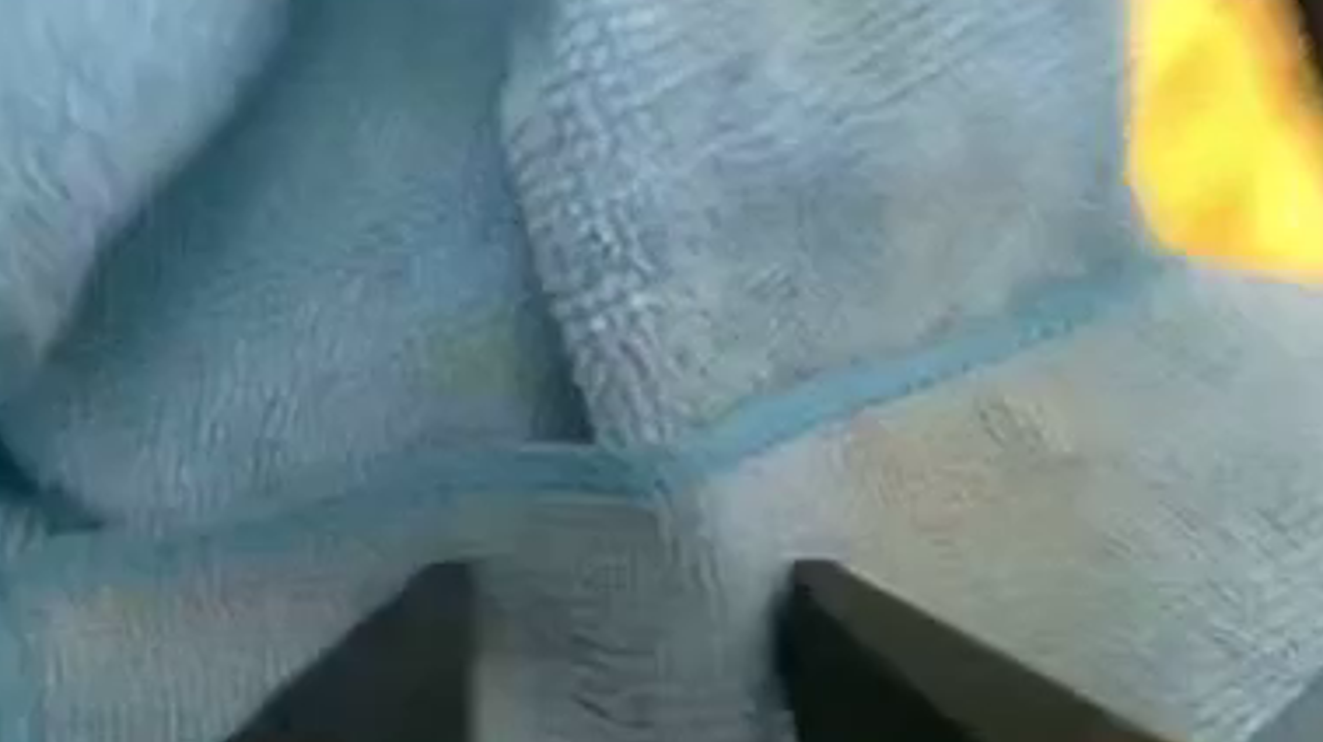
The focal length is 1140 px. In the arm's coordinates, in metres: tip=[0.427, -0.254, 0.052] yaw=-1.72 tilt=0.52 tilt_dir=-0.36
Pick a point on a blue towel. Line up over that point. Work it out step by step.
Blue towel: at (617, 603)
Where the gripper would land: (631, 612)
Offset right in the image ~ -0.003 m
Offset up in the image ~ 0.001 m
Image right, in the arm's axes = (cos(yaw), sin(yaw)) = (cos(-1.72), sin(-1.72)) = (-0.149, -0.989)
Image up, in the arm's axes = (-sin(yaw), cos(yaw)) = (0.989, -0.149)
Move = offset right * image right + offset up * image up = -0.003 * (-0.149, -0.989) + 0.001 * (0.989, -0.149) = (0.001, 0.003) m
Target = tip + move = (0.427, -0.254) + (0.001, 0.003) = (0.428, -0.251) m
Length of the move = sqrt(0.001**2 + 0.003**2) = 0.003 m
Lined up before the move (within 0.02 m)? 0.003 < 0.02, so yes
